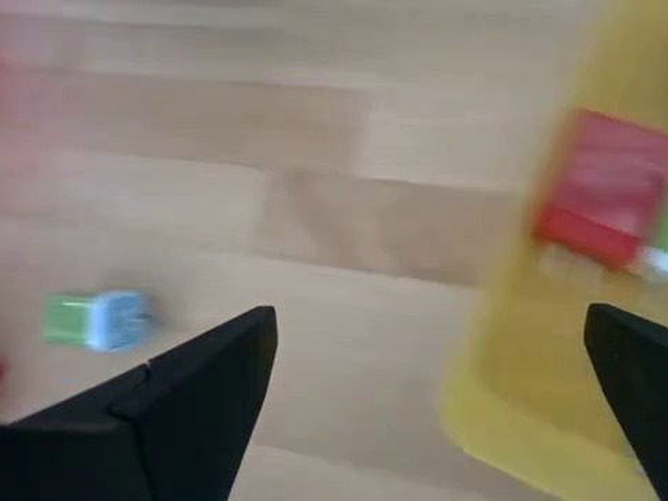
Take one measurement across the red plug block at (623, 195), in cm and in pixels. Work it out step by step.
Actual span ≈ 4.0 cm
Opposite edges: (563, 171), (660, 210)
Span in pixels = √((660 - 563)² + (210 - 171)²) = 105 px
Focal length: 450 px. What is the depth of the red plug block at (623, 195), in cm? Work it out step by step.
Distance = focal length · actual span / span in pixels = 450 · 4.0 / 105 = 17.1 cm
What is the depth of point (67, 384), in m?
0.246
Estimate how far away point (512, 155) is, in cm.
21.9
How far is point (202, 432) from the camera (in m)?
0.073
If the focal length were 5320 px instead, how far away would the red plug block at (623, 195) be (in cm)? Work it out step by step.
Distance = focal length · actual span / span in pixels = 5320 · 4.0 / 105 = 202.7 cm
